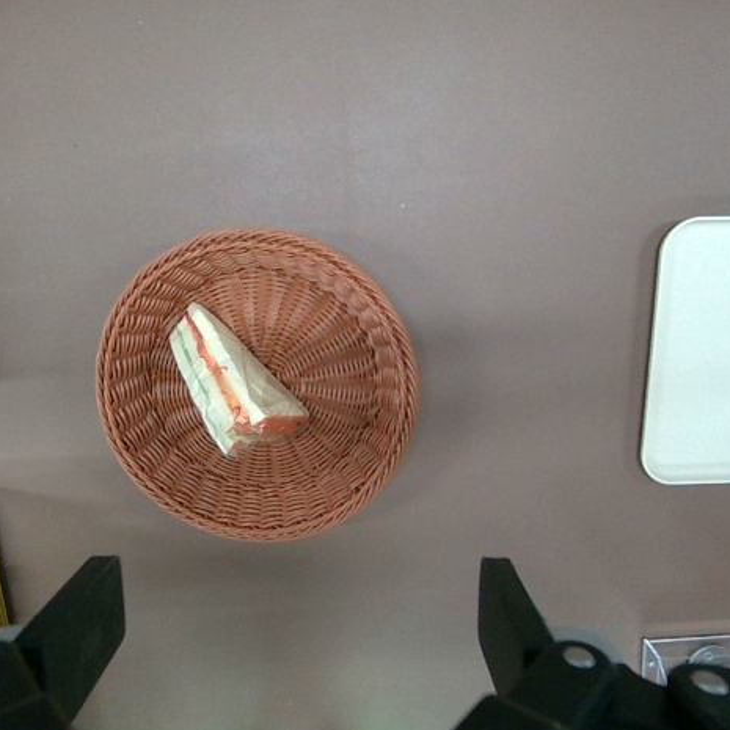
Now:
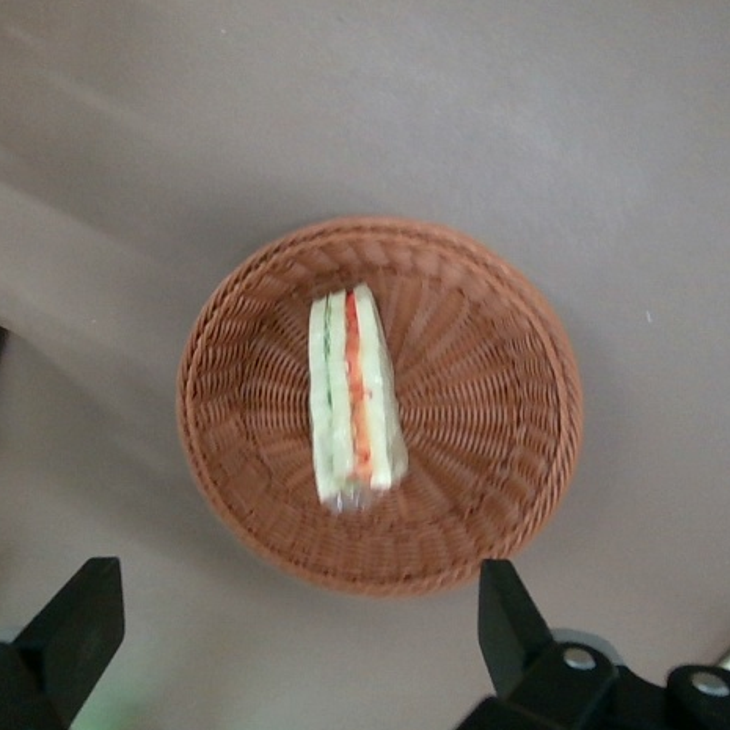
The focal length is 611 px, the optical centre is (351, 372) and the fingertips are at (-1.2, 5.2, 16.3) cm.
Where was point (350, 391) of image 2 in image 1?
[213, 374]
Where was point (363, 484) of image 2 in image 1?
[246, 426]
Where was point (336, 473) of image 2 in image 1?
[226, 431]
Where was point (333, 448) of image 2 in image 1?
[216, 416]
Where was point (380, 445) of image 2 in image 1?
[244, 394]
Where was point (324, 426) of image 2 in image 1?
[205, 407]
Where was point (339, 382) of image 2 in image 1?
[204, 373]
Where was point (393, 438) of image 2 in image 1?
[261, 389]
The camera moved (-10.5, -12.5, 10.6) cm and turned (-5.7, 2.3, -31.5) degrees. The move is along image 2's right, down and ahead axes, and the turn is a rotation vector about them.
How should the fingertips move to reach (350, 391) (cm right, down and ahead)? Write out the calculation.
In image 1: (213, 374)
Lens distortion: small
With the camera's turn undone = (213, 374) rotated by (5.7, -2.3, 31.5) degrees = (223, 235)
Disparity in y = 235 - 391 = -156 px
Pixels from centre = 235 - 372 = -137 px
Depth = (focal length * move down - pixels from centre * move ahead) / disparity = (611 * (-12.5) - (-137) * 10.6) / (-156) = (-7637.5 - (-1452.2)) / (-156) = -6185.3 / (-156) = 39.6 cm
Right of the camera = (x - centre x) * depth / focal length = (350 - 351) * 39.6 / 611 = -0.1 cm
Down from the camera = (y - centre y) * depth / focal length = (391 - 372) * 39.6 / 611 = 1.2 cm
Offset = (right, down, depth) - fingertips = (-0.1, 1.2, 39.6) - (-1.2, 5.2, 16.3) = (1.1, -4.0, 23.3) cm
Between the fingers? no
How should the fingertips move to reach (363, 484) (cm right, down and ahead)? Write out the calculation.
In image 1: (246, 426)
Lens distortion: small
With the camera's turn undone = (246, 426) rotated by (5.7, -2.3, 31.5) degrees = (225, 298)
Disparity in y = 298 - 484 = -186 px
Pixels from centre = 298 - 372 = -74 px
Depth = (focal length * move down - pixels from centre * move ahead) / disparity = (611 * (-12.5) - (-74) * 10.6) / (-186) = (-7637.5 - (-784.4)) / (-186) = -6853.1 / (-186) = 36.8 cm
Right of the camera = (x - centre x) * depth / focal length = (363 - 351) * 36.8 / 611 = 0.7 cm
Down from the camera = (y - centre y) * depth / focal length = (484 - 372) * 36.8 / 611 = 6.7 cm
Offset = (right, down, depth) - fingertips = (0.7, 6.7, 36.8) - (-1.2, 5.2, 16.3) = (1.9, 1.5, 20.5) cm
Between the fingers? no
